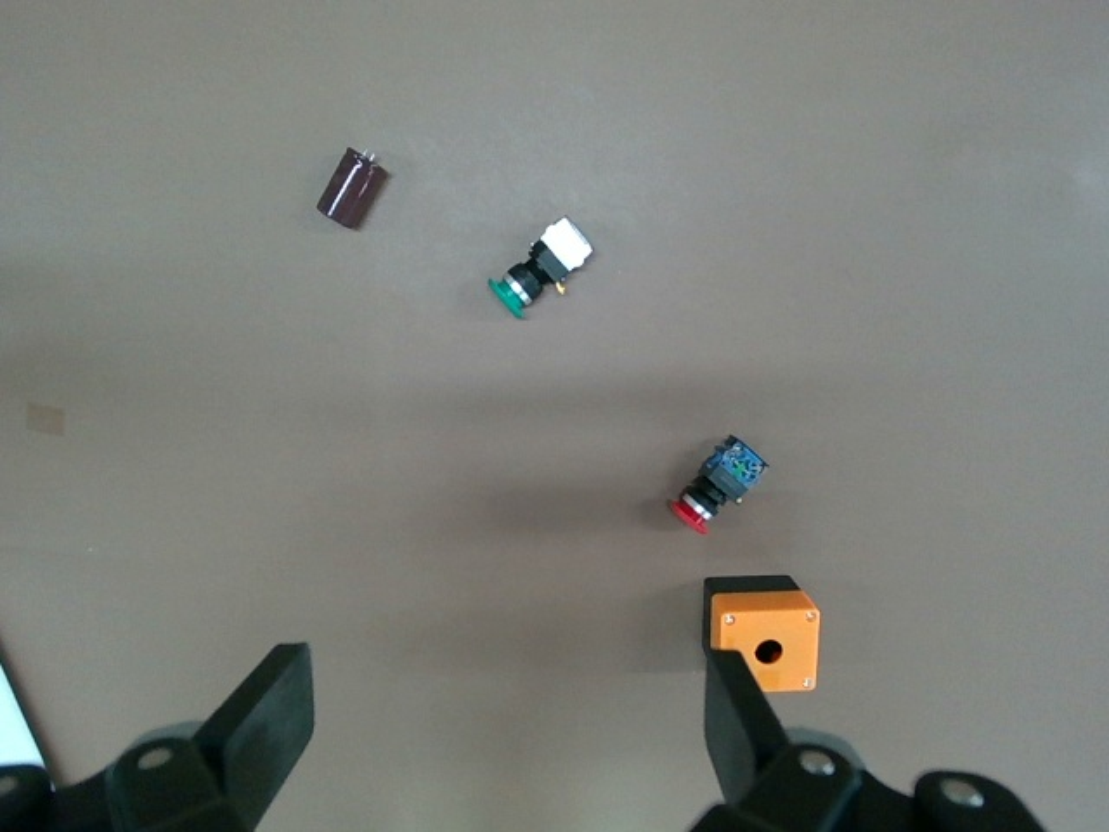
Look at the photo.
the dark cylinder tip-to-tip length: 2.1 inches
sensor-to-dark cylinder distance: 19.1 inches
